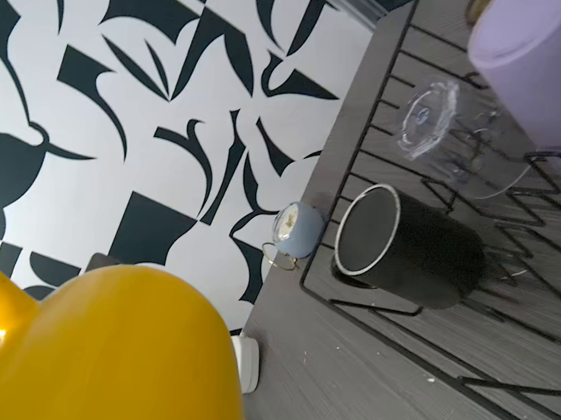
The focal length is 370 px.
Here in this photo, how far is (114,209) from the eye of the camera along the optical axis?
0.67 m

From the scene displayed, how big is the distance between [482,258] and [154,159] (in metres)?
0.55

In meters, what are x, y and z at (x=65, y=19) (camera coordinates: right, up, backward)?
(-0.349, 0.285, -0.599)

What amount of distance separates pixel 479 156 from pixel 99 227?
601 millimetres

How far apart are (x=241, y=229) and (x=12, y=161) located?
1.393 ft

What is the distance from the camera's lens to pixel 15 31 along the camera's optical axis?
22.56 inches

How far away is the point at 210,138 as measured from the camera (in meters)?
0.72

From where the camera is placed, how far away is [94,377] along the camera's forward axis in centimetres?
6.2

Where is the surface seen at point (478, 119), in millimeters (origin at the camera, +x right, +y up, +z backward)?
(153, 64, -324)

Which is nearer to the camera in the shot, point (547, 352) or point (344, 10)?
point (547, 352)

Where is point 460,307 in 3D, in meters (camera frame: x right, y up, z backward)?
(0.169, -0.090, -0.369)

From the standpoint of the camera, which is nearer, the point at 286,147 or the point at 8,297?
the point at 8,297

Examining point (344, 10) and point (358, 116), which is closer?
point (358, 116)

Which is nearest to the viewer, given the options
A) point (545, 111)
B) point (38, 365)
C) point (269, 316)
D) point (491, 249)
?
point (38, 365)

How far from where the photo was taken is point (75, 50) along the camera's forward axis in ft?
2.00

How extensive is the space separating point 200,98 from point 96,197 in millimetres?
254

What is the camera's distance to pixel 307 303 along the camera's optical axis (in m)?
0.58

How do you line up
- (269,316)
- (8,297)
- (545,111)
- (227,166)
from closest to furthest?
(8,297) → (545,111) → (269,316) → (227,166)

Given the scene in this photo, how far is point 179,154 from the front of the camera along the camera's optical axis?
27.57 inches

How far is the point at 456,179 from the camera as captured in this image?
1.137 ft

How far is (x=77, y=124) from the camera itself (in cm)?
62.2

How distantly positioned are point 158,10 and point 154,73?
0.09m
